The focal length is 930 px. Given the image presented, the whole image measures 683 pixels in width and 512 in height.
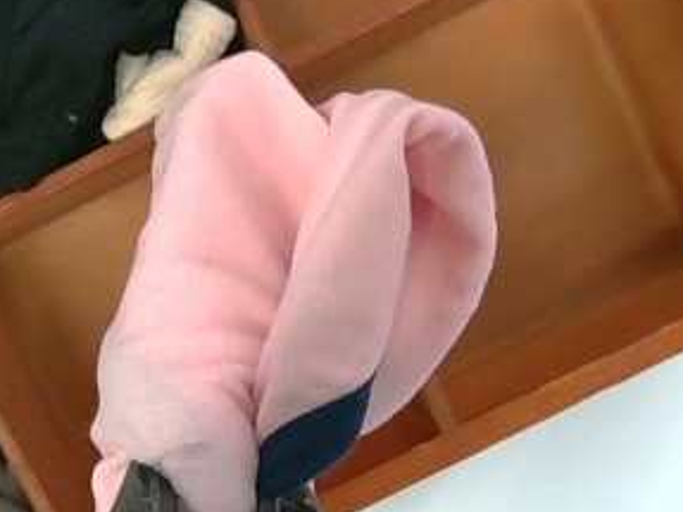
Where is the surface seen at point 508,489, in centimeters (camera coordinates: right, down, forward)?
(4.4, 6.2, 24.7)

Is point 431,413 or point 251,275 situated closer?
point 251,275

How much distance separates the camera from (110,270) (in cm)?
22.7

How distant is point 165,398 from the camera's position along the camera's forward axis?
122 millimetres

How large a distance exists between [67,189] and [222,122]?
6.5 cm

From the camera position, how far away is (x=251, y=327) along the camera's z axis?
0.130 m

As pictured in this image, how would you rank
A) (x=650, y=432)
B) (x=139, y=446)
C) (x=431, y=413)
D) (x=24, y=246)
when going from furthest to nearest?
1. (x=650, y=432)
2. (x=24, y=246)
3. (x=431, y=413)
4. (x=139, y=446)

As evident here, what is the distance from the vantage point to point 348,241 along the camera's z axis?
0.405ft

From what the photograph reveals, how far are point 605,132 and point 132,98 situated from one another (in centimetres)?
12.2

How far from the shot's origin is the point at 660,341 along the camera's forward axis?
0.656ft

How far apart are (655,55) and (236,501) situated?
157mm

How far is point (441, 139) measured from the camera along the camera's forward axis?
127mm

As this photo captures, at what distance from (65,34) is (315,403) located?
93 millimetres

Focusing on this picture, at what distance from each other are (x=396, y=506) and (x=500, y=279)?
6.5 cm

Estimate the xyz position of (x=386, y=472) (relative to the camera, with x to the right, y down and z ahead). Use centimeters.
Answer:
(0.9, 4.6, 19.4)

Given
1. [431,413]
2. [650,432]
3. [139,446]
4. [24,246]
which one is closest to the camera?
[139,446]

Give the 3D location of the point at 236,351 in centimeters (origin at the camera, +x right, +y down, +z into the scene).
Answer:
(-1.5, 1.3, 12.8)

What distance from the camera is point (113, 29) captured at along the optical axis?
17.3 cm

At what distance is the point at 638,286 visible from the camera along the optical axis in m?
0.245

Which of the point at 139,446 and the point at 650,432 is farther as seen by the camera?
the point at 650,432

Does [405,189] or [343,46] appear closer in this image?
[405,189]

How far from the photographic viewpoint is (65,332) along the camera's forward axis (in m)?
0.225

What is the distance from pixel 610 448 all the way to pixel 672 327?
0.062m
